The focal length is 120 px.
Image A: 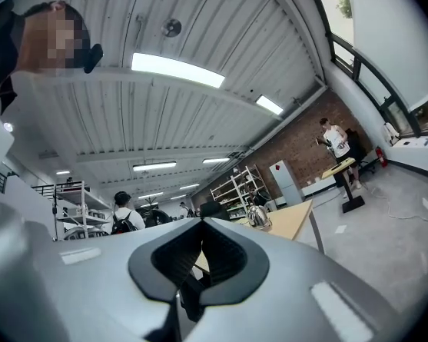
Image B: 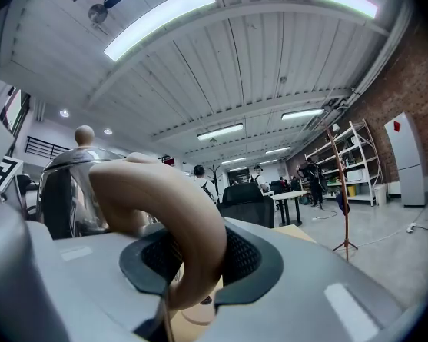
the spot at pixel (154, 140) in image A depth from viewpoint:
2.0 metres
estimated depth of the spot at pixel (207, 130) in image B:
2.4 metres
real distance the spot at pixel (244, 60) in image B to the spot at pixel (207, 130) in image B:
1.5 metres
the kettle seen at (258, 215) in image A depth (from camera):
0.6 metres
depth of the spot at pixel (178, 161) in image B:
3.5 metres
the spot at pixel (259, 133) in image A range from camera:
3.3 metres
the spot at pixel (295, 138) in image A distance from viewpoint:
2.7 metres
